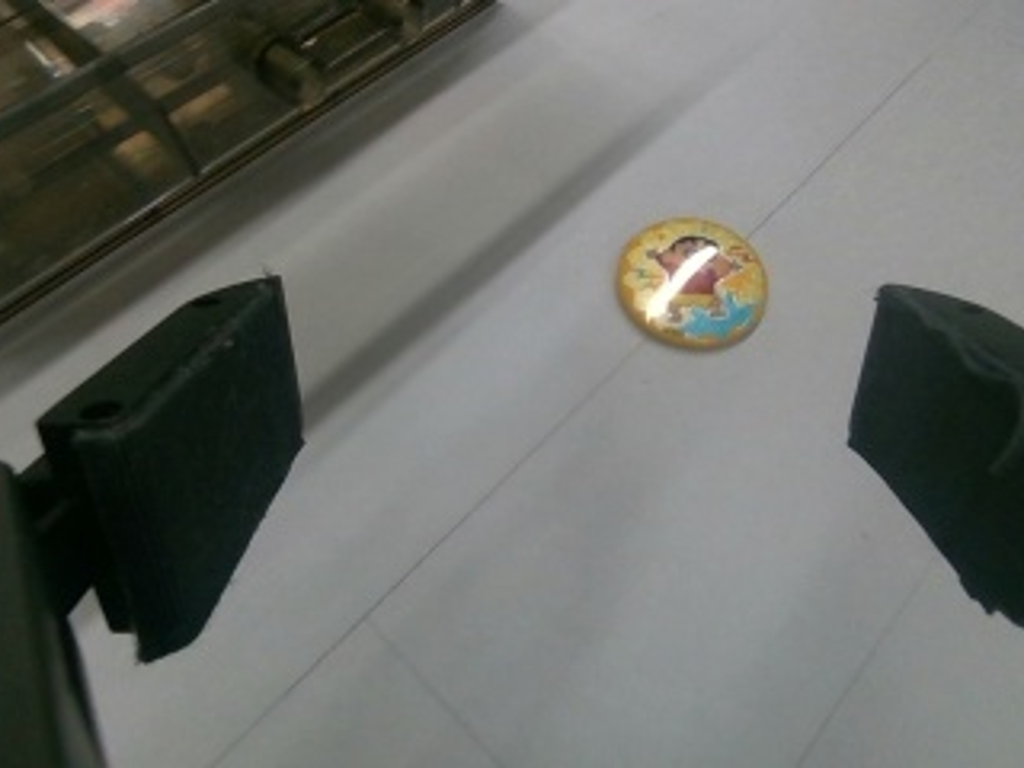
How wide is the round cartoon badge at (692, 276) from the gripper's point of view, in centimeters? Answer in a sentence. The real width of the round cartoon badge at (692, 276) is roughly 4.3cm.
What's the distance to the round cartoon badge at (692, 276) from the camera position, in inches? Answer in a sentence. Seen from the camera, the round cartoon badge at (692, 276) lies at a depth of 8.0in.
